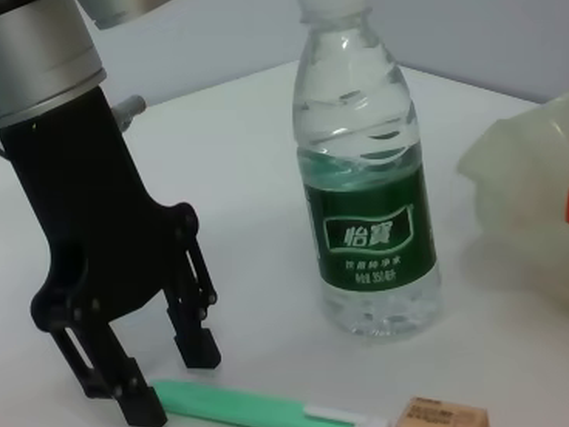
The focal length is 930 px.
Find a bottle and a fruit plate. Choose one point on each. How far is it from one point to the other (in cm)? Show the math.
Bottle: pixel (354, 121), depth ≈ 42.7 cm
Fruit plate: pixel (523, 164), depth ≈ 52.9 cm
Difference across the image ≈ 10.9 cm
Depth difference = 52.9 - 42.7 = 10.2 cm
Distance = sqrt(difference across the image^2 + depth difference^2) = sqrt(10.9^2 + 10.2^2) = 14.9 cm
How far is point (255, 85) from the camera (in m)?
0.93
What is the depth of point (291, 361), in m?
0.46
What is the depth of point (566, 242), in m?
0.42
